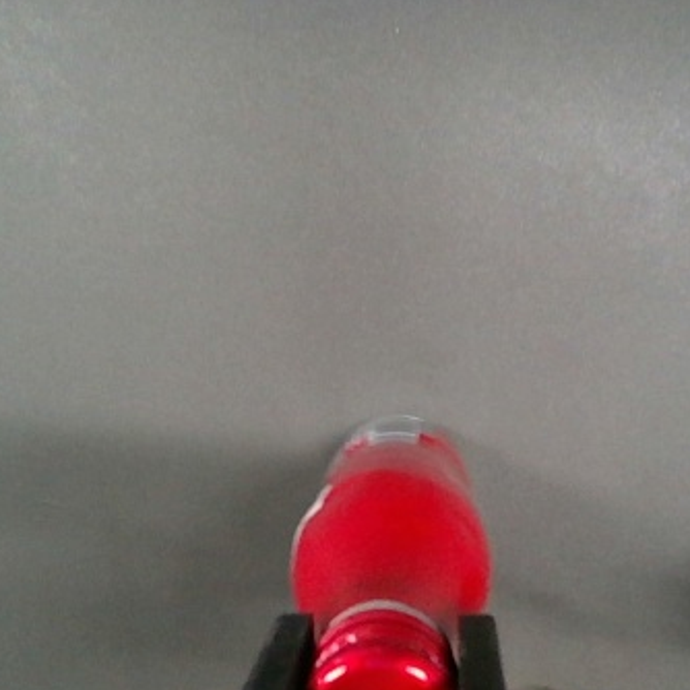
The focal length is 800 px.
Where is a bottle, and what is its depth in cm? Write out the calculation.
Pixel: (389, 548)
Opposite edges: (300, 607), (482, 607)
Apparent span = 482 - 300 = 182 px
Actual span ≈ 3.8 cm
Distance from the camera = focal length · actual span / apparent span = 800 · 3.8 / 182 = 16.7 cm
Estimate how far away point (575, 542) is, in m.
0.29
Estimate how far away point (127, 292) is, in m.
0.27
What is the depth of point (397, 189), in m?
0.27
